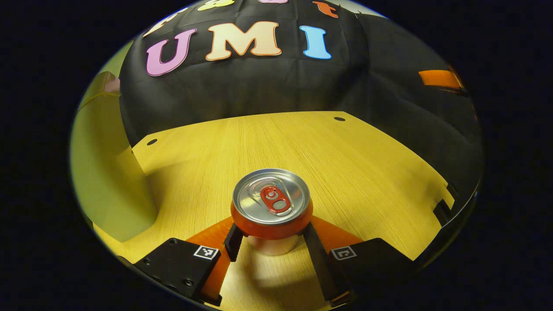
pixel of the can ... (271, 207)
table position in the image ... (345, 160)
